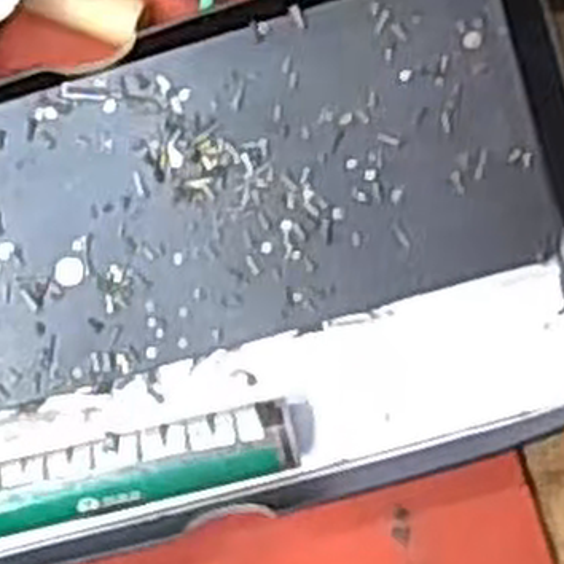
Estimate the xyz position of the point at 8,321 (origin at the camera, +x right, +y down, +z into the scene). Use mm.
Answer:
(-61, 9, 280)

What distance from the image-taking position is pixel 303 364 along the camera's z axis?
291mm

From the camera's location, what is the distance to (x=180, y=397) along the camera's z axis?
0.950ft

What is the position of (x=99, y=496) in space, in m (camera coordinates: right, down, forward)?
(-0.040, 0.047, 0.274)

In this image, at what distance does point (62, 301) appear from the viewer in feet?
0.918

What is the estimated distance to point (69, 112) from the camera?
0.916 ft

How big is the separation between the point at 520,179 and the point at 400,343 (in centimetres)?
4.4

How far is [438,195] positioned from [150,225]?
62 mm

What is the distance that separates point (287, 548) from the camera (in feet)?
0.963

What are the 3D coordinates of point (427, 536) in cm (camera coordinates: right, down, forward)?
(3.3, 5.8, 29.4)

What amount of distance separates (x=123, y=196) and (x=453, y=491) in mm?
100

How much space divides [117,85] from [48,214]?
3.2 cm

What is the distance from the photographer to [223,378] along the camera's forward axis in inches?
11.41

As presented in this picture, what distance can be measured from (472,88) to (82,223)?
88mm

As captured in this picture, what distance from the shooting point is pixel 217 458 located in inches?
10.86

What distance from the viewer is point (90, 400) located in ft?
0.966

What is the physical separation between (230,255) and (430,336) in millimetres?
50

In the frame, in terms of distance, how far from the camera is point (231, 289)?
0.920ft
